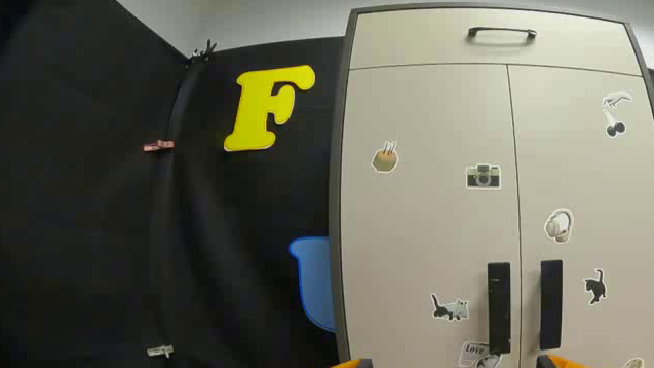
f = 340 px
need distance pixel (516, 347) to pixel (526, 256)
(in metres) 0.160 m.
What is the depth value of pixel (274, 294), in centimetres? 93.5 cm.
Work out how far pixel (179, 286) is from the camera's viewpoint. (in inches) 37.8 in.
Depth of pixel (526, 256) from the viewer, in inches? 14.8 in.
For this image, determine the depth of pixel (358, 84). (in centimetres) 51.7 cm.
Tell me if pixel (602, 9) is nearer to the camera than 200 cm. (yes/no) Yes.
